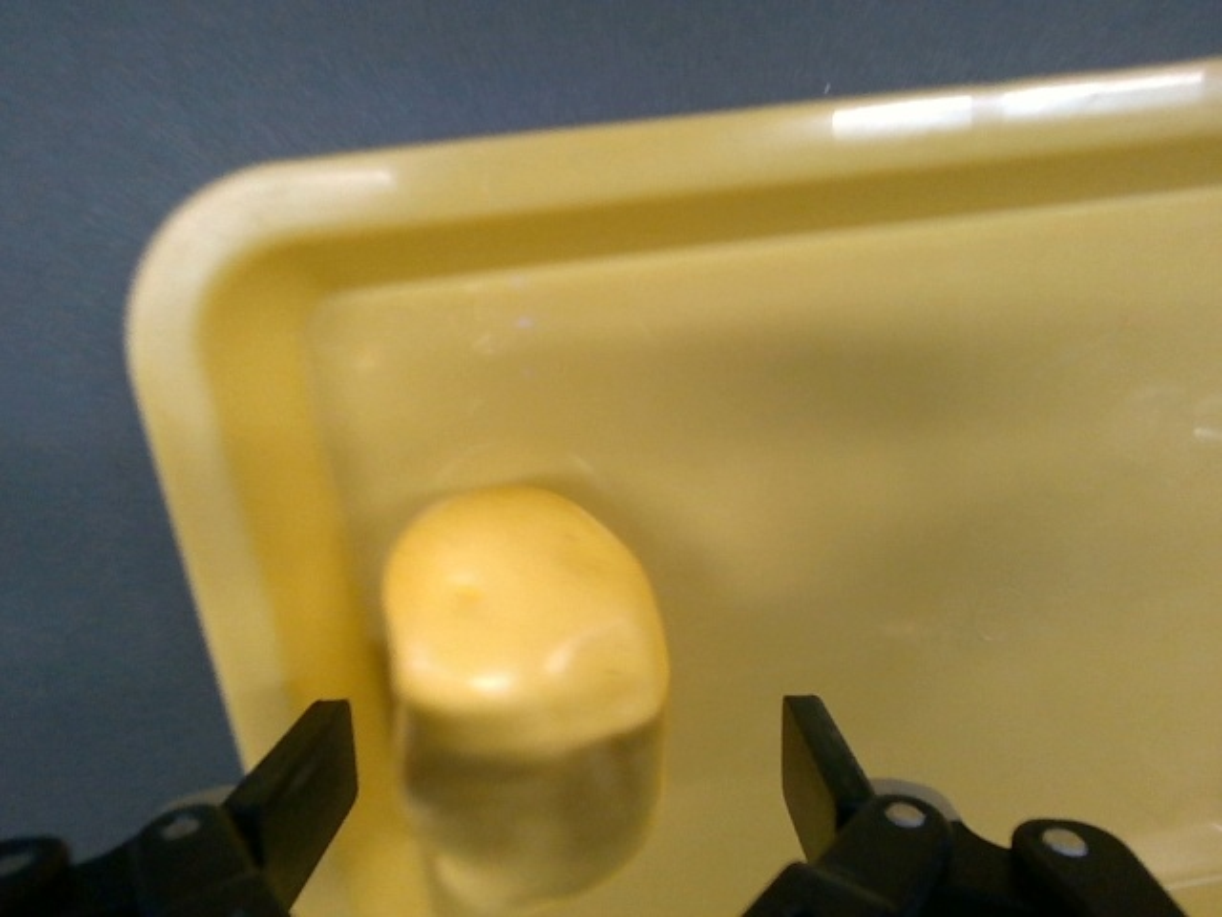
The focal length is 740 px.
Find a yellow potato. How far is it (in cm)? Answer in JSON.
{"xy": [526, 648], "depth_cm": 14.7}
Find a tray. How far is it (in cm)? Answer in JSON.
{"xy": [860, 442], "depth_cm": 19.3}
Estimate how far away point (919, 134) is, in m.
0.16
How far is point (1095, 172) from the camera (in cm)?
17.7
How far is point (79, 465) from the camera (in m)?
0.18
